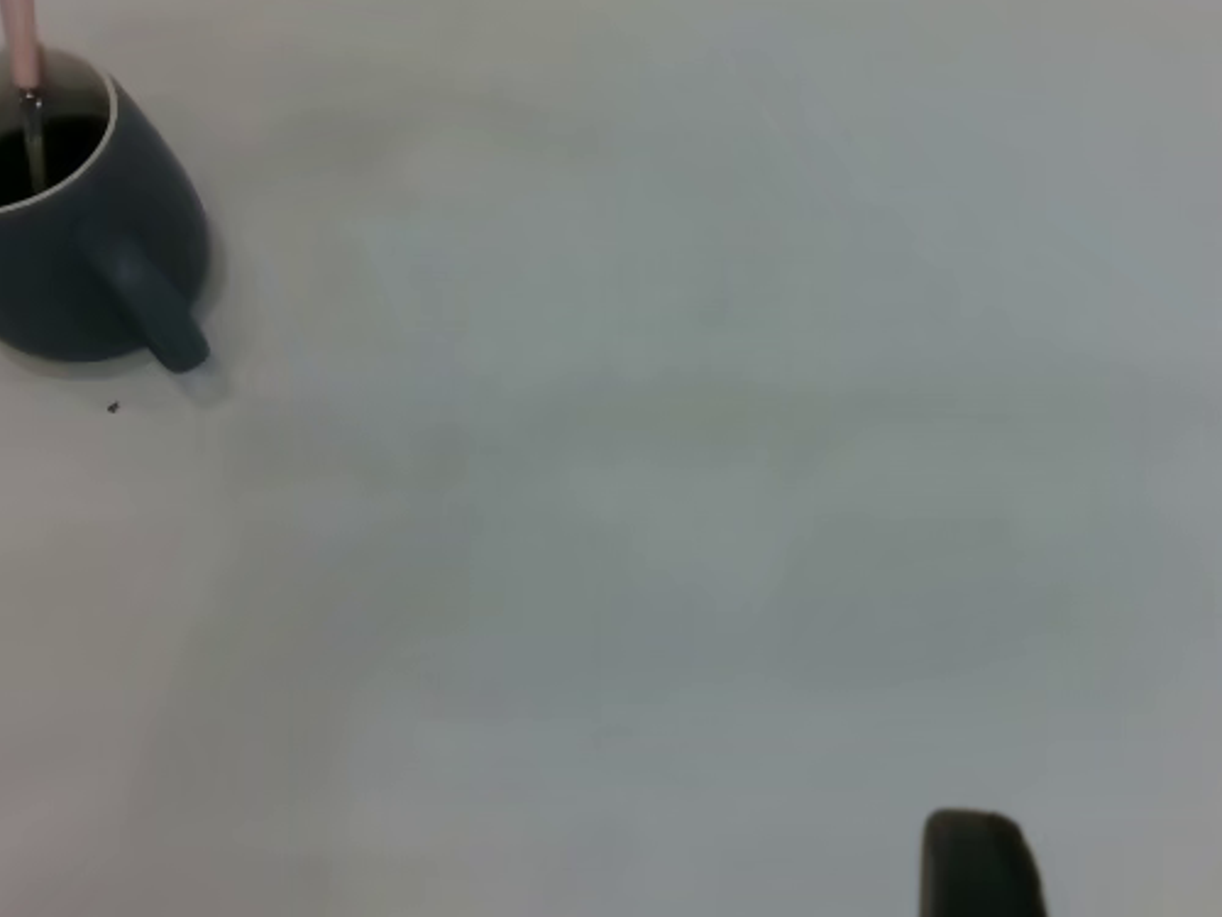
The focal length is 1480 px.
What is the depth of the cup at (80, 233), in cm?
52.6
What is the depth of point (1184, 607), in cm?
51.7
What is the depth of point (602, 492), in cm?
53.6
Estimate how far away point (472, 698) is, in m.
0.499
